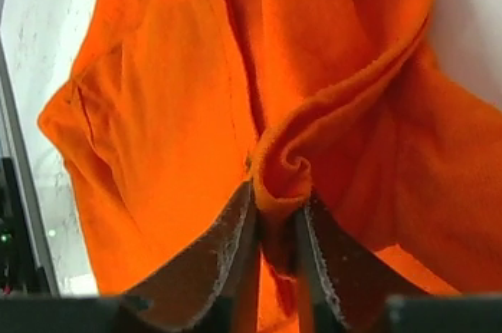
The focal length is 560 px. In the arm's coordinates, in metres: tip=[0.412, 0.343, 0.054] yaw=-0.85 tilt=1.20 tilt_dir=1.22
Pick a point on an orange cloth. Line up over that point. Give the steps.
Orange cloth: pixel (301, 30)
Spot straight below the gripper: (376, 191)
Gap right in the picture: about 0.004 m
Gap up in the picture: about 0.044 m
Picture right, in the arm's axes = (cos(yaw), sin(yaw)) = (cos(-0.85), sin(-0.85)) = (0.660, -0.751)
Picture up, in the arm's axes = (-sin(yaw), cos(yaw)) = (0.751, 0.660)
Move = gap right * picture right + gap up * picture up = 0.004 * (0.660, -0.751) + 0.044 * (0.751, 0.660) = (0.036, 0.026) m
New position = tip + move = (0.412, 0.343) + (0.036, 0.026) = (0.448, 0.369) m
Distance to move = sqrt(0.036^2 + 0.026^2) = 0.044 m
Lined up before the move (within 0.02 m)? 0.044 >= 0.02, so no
